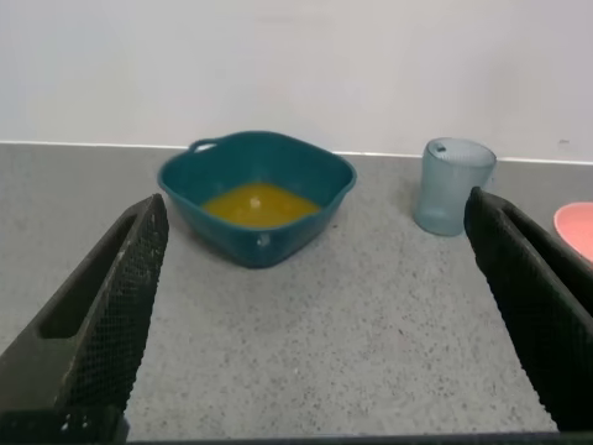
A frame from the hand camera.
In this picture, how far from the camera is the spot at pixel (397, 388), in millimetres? 350 millimetres
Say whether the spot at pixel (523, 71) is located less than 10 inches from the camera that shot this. no
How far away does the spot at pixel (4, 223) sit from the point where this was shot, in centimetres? 51.3 centimetres
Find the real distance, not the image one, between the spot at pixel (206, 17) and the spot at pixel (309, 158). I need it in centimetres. 27.4 centimetres
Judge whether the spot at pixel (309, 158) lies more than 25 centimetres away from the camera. yes
